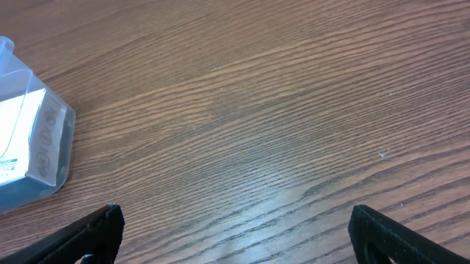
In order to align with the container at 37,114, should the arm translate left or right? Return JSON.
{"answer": "left"}
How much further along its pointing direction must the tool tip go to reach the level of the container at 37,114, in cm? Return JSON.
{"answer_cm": 14.3}
